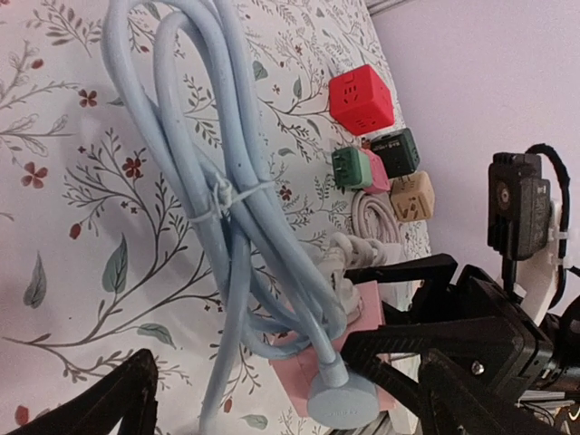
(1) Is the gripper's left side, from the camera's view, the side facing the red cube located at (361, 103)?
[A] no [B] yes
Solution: [A]
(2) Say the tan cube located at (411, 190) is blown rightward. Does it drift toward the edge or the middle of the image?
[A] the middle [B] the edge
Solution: [B]
